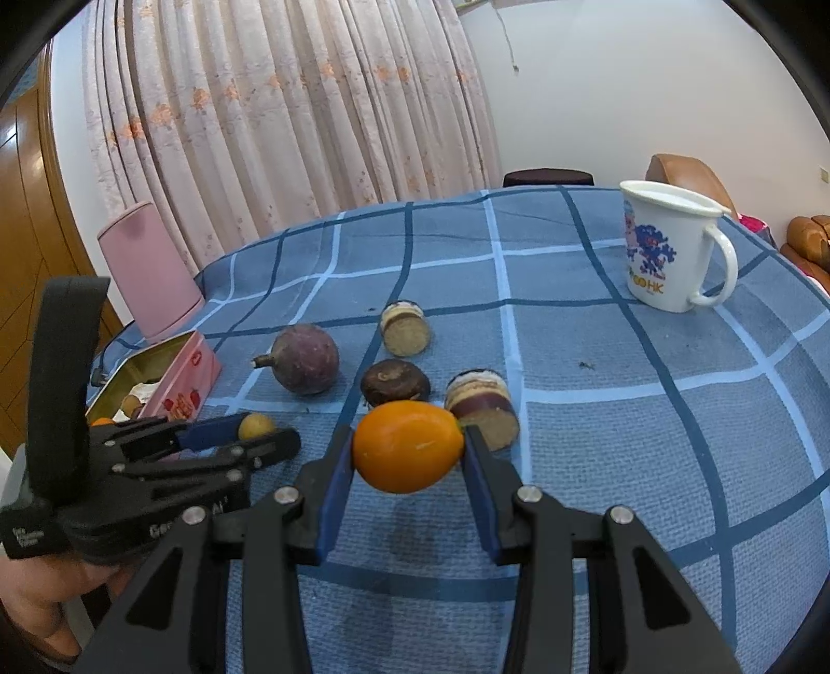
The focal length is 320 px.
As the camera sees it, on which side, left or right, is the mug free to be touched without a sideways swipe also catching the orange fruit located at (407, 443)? right
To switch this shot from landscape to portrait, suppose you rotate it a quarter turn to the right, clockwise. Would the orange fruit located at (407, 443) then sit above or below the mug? above
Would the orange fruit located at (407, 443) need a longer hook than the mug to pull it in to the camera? no
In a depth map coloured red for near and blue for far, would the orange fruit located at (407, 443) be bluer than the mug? no
